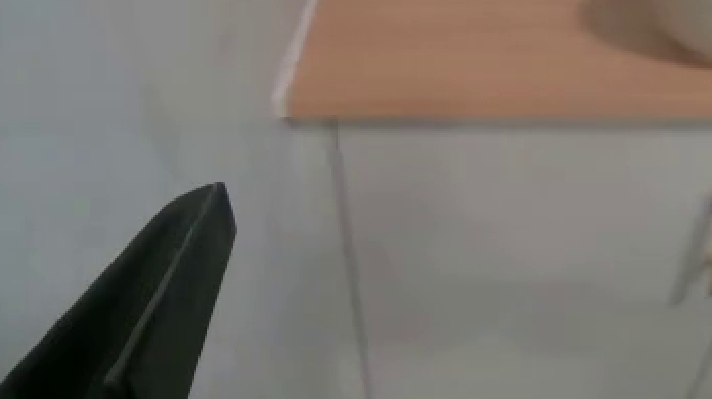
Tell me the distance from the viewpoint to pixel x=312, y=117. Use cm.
51.2
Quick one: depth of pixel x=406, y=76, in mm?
498
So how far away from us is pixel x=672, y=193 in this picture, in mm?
532
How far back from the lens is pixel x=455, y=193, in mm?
546
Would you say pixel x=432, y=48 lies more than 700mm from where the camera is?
No.
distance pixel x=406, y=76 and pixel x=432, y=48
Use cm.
5.3
